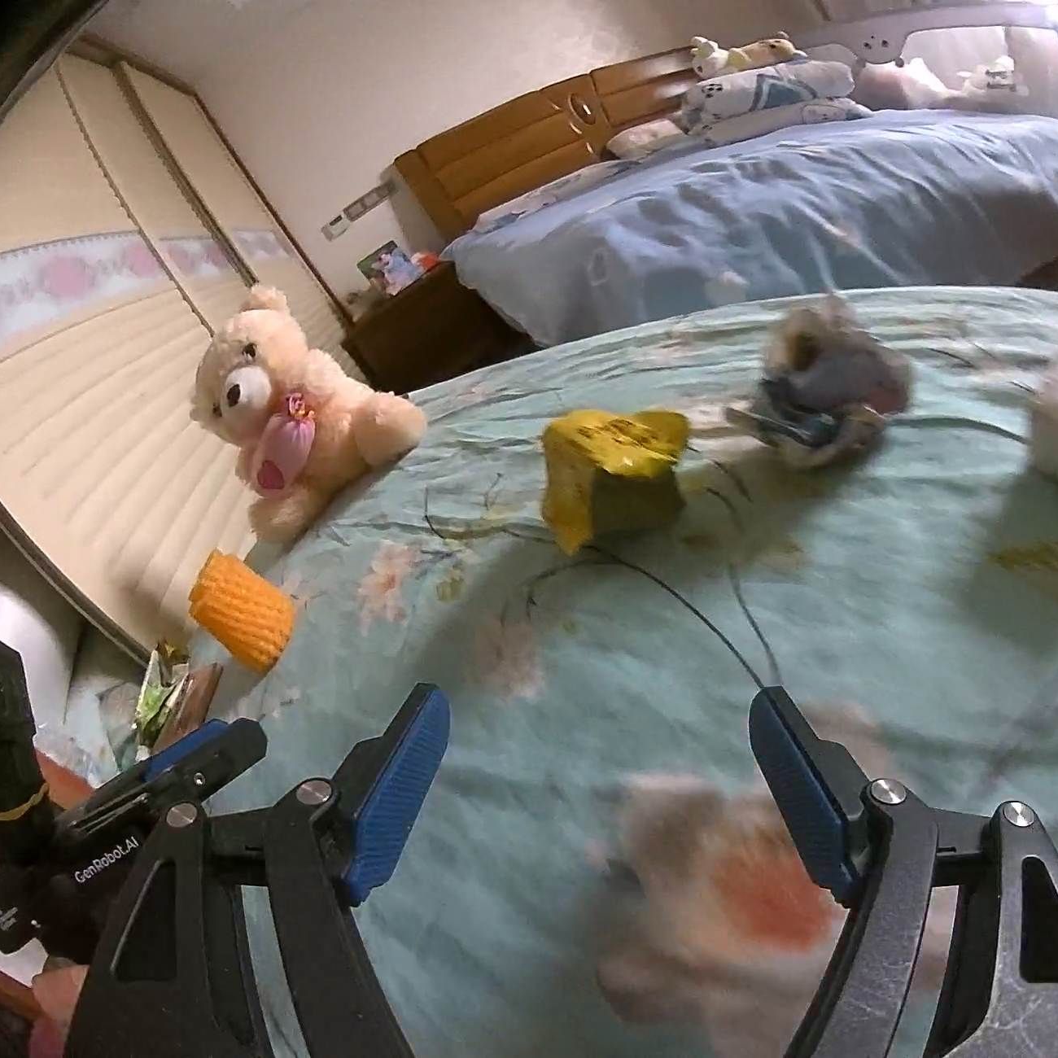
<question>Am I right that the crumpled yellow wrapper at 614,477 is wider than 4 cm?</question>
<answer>yep</answer>
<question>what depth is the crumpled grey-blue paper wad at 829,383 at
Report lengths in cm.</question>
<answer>Looks like 16.3 cm.</answer>
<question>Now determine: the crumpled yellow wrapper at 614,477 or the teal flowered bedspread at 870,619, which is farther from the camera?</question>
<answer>Probably the crumpled yellow wrapper.</answer>
